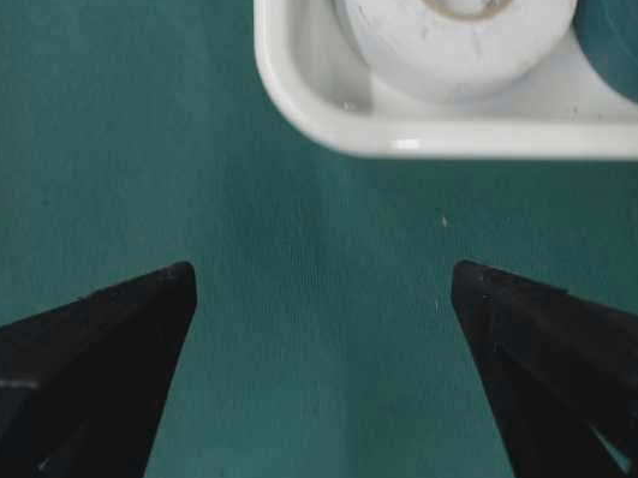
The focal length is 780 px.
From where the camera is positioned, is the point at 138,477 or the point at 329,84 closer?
the point at 138,477

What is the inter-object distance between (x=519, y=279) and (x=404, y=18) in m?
0.14

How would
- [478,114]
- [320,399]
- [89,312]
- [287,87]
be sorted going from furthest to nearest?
[478,114], [320,399], [287,87], [89,312]

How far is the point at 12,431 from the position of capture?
0.08m

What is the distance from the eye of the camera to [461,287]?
0.15 m

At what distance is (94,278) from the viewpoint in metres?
0.23

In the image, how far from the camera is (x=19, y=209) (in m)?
0.23

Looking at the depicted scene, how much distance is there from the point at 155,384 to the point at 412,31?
157 mm

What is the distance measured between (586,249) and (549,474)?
159 millimetres

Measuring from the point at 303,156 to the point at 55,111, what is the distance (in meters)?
0.08

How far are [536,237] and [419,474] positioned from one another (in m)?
0.09

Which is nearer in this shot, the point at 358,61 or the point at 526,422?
the point at 526,422

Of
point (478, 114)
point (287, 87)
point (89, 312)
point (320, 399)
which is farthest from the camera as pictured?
point (478, 114)

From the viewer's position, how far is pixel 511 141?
21.8cm

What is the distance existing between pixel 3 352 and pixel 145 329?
30 mm

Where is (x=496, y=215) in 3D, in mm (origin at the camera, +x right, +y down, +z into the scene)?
(59, -8, 260)

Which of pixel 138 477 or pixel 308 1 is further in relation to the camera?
pixel 308 1

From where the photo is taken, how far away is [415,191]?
257 millimetres

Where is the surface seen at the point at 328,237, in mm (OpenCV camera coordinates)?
(3, -1, 249)

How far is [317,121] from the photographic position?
0.21 m

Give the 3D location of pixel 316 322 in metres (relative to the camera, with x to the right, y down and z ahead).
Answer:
(-0.001, 0.026, 0.243)

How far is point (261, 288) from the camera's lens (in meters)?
0.24

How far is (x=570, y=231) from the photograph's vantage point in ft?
0.86
